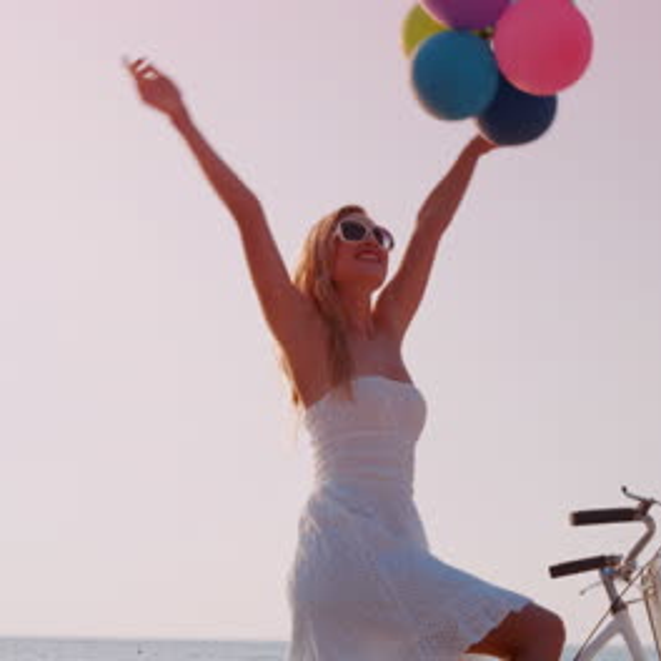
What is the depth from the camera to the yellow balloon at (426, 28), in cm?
584.0
